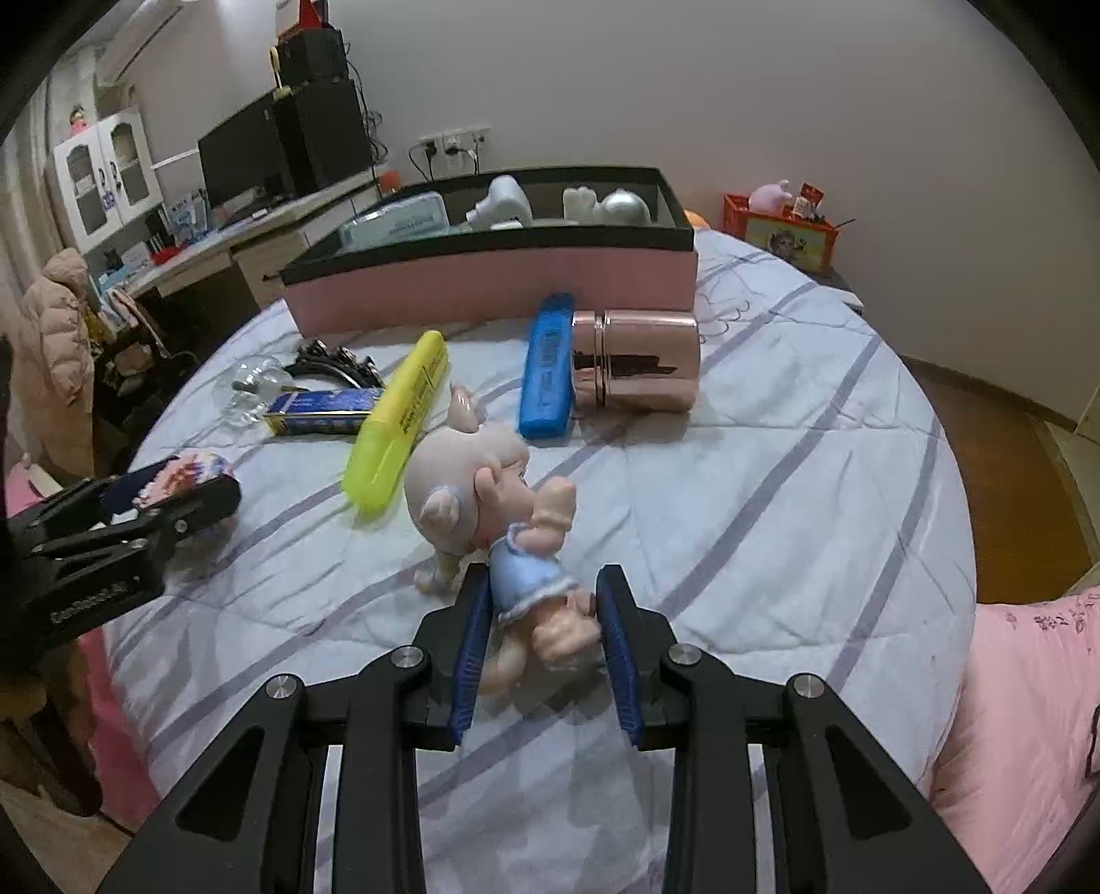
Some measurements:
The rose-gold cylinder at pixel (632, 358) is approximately 5.0 centimeters in width.
